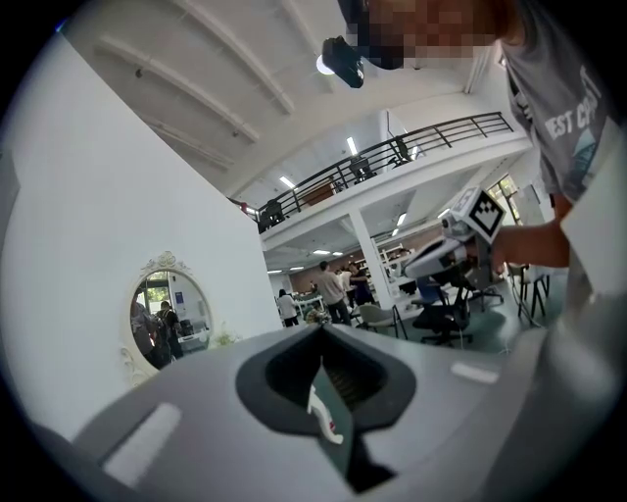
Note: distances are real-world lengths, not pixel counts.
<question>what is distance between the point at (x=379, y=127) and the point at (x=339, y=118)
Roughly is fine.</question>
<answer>5 feet.</answer>
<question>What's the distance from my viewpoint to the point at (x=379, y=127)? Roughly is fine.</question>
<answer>12 feet.</answer>
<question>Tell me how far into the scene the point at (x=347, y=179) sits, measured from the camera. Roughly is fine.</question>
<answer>11 feet.</answer>
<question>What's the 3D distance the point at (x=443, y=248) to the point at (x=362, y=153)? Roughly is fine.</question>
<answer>13 feet.</answer>
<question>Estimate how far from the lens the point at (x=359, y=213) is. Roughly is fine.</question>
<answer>10 feet.</answer>
